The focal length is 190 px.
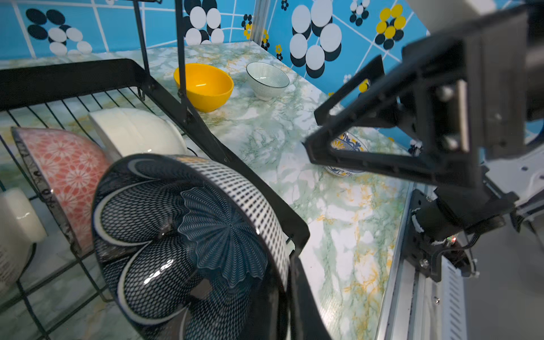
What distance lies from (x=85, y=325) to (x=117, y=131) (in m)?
0.170

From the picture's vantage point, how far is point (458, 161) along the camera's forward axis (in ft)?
0.281

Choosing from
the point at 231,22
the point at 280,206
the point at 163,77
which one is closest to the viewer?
the point at 280,206

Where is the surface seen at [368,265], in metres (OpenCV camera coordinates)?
(0.142, 0.162, 0.312)

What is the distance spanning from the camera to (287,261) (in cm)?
7.9

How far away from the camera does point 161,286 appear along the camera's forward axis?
120 mm

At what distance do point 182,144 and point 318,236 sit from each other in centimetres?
24.2

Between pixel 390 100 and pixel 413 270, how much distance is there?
367 mm

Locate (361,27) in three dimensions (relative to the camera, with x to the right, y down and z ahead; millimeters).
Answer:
(240, -370, 568)

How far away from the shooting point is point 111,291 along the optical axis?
108 mm

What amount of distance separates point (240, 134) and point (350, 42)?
46.6cm

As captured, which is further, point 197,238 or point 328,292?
point 328,292

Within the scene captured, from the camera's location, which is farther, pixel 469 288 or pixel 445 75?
pixel 469 288

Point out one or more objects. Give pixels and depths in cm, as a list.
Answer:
- navy bowl (188,229): 13.1 cm

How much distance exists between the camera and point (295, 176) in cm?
38.4

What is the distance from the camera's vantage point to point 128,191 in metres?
0.105

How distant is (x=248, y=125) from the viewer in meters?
0.437

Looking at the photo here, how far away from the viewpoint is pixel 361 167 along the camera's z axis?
4.25 inches
